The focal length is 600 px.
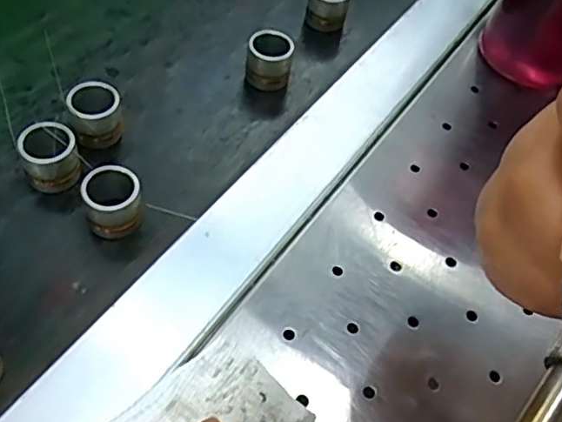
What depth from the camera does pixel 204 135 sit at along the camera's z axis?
0.318 m

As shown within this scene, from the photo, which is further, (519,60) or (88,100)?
(519,60)

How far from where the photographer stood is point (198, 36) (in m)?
0.366

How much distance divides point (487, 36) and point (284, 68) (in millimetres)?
138

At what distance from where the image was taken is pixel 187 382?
0.741 ft

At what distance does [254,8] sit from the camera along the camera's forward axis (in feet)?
1.276

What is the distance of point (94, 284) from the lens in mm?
260

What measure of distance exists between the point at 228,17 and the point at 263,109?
0.270 feet

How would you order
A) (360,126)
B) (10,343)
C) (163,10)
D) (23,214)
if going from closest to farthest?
1. (10,343)
2. (23,214)
3. (360,126)
4. (163,10)

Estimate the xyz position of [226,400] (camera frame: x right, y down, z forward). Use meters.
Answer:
(-0.021, 0.072, 0.226)

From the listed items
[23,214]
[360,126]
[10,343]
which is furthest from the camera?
[360,126]

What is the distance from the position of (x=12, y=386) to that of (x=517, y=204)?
0.192 meters

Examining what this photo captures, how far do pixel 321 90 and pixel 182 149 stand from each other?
0.092 metres

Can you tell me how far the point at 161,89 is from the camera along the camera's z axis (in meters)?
0.334

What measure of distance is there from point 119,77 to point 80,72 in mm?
21

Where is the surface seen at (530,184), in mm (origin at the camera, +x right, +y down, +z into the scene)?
(65, -7, 161)

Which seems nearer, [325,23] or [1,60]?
[1,60]

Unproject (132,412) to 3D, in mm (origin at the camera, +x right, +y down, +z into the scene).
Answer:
(-54, 73, 216)

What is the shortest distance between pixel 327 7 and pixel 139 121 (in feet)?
0.434

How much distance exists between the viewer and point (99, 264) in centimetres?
26.5

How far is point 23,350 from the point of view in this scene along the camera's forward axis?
23.8 cm

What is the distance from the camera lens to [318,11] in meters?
0.366

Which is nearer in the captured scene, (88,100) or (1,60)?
(88,100)
